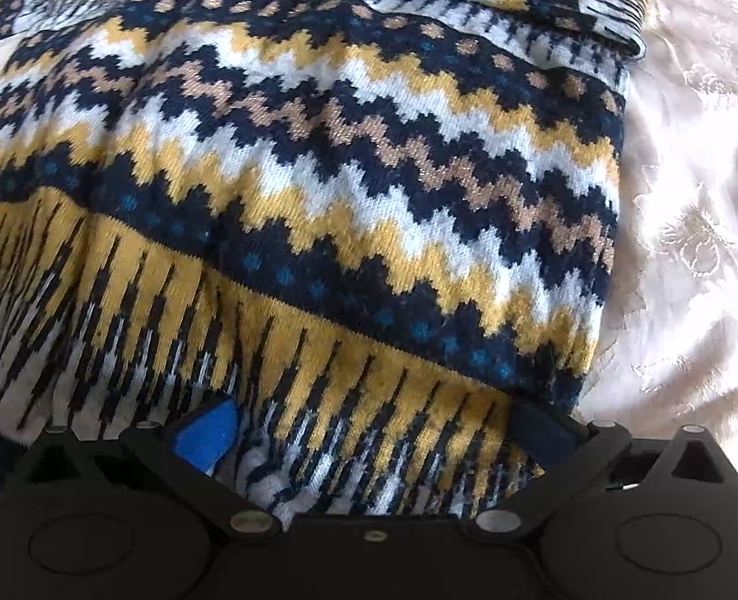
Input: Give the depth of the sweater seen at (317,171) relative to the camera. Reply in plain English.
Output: Approximately 13.0 cm.
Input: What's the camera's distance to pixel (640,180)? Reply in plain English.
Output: Approximately 14.1 cm.
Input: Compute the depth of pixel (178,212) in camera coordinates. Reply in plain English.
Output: It's roughly 13.0 cm from the lens.
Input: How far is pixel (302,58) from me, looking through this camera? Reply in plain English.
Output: Close to 14.9 cm.
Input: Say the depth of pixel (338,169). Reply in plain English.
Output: 12.9 cm, roughly.
